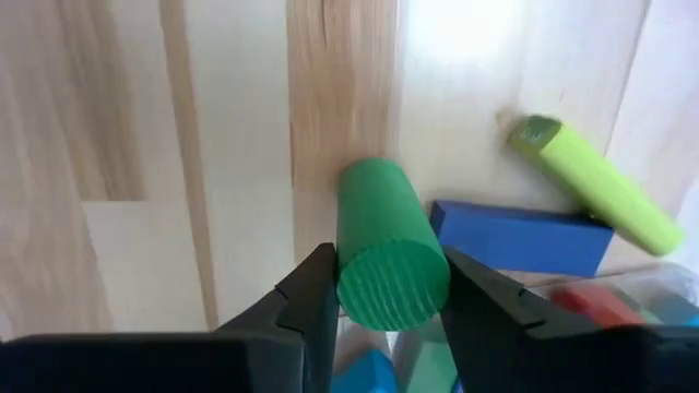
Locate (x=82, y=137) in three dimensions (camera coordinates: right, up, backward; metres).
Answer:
(-0.105, 0.024, -0.135)

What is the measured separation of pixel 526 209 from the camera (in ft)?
0.511

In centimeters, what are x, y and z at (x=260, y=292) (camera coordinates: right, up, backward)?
(-4.4, -4.4, -16.5)

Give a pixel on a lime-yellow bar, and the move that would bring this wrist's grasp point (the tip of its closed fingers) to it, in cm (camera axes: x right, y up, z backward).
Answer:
[595, 187], offset (7.7, 2.2, -1.9)

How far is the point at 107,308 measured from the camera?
0.164 meters

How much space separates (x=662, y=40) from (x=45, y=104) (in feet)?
0.764

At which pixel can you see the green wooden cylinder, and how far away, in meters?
(384, 242), 0.085 meters

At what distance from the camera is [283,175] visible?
14.5 centimetres

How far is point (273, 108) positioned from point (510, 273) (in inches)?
5.01

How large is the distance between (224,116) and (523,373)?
0.409 feet

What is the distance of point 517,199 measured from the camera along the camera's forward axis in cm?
15.4

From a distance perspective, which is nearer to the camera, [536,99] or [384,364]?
[536,99]

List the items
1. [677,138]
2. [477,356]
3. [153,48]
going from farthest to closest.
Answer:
[677,138], [153,48], [477,356]

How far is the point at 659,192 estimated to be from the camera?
15.7 cm

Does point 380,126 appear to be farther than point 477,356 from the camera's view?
Yes

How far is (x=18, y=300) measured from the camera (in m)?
0.160

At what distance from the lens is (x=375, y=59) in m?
0.130

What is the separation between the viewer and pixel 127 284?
0.524 ft

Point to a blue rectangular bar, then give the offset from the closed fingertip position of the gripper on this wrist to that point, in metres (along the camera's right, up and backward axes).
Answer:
[522, 237], offset (0.057, 0.003, -0.034)
